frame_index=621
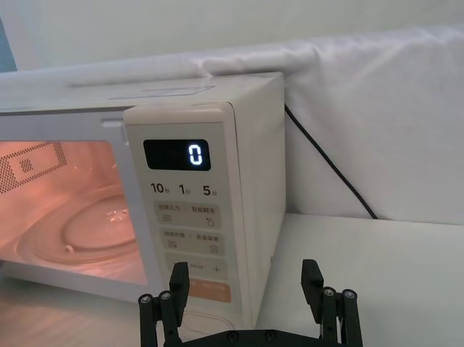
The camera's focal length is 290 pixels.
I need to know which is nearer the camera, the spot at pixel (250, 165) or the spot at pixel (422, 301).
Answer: From the camera's viewpoint, the closer of the spot at pixel (250, 165) and the spot at pixel (422, 301) is the spot at pixel (250, 165).
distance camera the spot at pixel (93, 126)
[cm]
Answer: The spot at pixel (93, 126) has a depth from the camera of 22.4 cm.
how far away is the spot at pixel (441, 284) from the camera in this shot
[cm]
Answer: Measured from the camera, the spot at pixel (441, 284) is 35.3 cm away.
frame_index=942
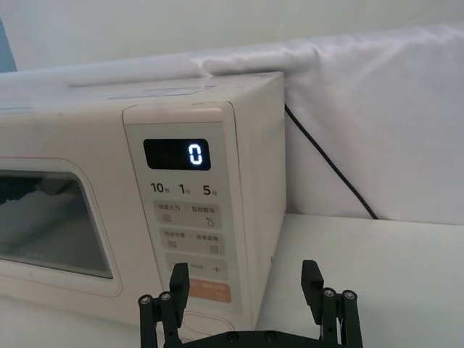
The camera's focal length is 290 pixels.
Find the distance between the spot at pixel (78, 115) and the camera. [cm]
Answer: The spot at pixel (78, 115) lies at roughly 22.7 cm from the camera.
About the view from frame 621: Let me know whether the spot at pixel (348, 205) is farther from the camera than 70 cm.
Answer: No
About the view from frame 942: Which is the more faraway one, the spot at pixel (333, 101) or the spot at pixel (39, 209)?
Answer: Given the spot at pixel (333, 101) and the spot at pixel (39, 209), the farther one from the lens is the spot at pixel (333, 101).
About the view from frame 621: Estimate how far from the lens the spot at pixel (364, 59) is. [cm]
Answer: The estimated depth of the spot at pixel (364, 59) from the camera is 40.2 cm.
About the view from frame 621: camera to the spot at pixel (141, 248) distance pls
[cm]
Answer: The estimated depth of the spot at pixel (141, 248) from the camera is 26.5 cm.
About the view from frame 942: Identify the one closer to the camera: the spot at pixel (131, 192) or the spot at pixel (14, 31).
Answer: Between the spot at pixel (131, 192) and the spot at pixel (14, 31), the one more in the foreground is the spot at pixel (131, 192).
